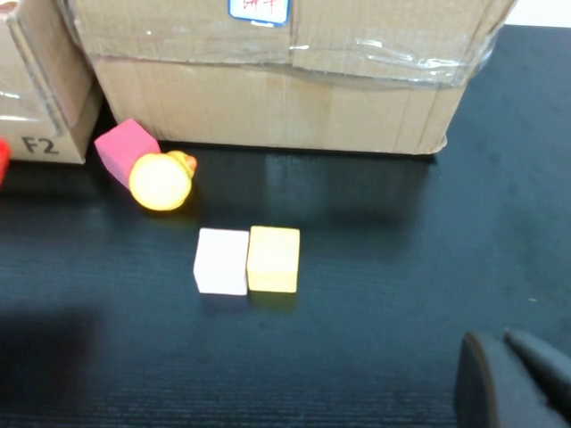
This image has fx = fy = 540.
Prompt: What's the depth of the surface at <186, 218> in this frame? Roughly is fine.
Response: 45 cm

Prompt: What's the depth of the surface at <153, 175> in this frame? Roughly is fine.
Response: 43 cm

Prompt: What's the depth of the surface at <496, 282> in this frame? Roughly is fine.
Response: 42 cm

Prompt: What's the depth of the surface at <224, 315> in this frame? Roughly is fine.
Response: 40 cm

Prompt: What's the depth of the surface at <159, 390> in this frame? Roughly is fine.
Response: 37 cm

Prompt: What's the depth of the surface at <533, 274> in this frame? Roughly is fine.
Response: 43 cm

